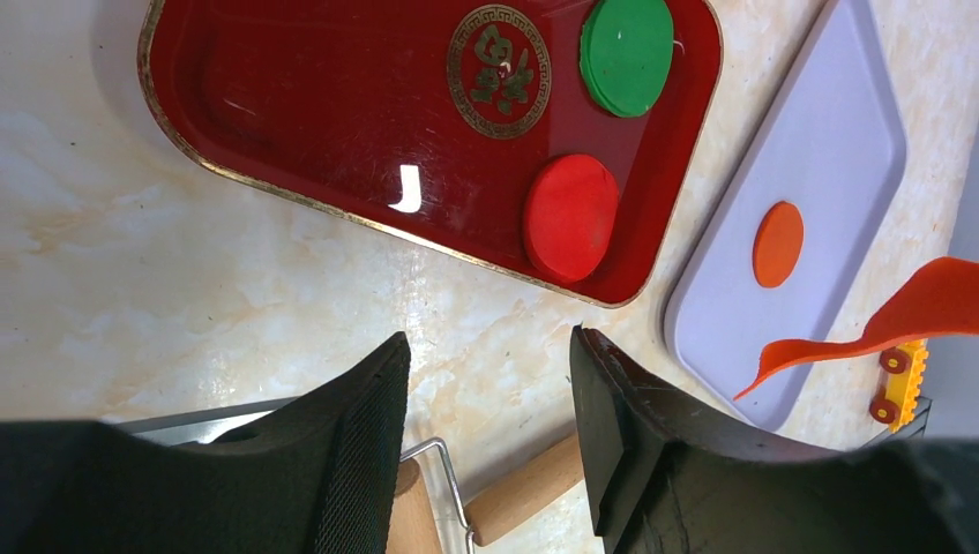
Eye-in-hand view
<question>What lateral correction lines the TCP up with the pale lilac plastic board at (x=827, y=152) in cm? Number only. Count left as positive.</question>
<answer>-26.6</answer>
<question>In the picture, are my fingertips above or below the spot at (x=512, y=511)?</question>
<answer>above</answer>
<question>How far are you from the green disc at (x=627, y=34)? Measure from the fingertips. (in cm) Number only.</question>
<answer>18.1</answer>
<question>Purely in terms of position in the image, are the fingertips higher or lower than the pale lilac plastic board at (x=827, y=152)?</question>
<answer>lower</answer>
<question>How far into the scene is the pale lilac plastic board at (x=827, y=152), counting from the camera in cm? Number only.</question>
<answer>40.0</answer>
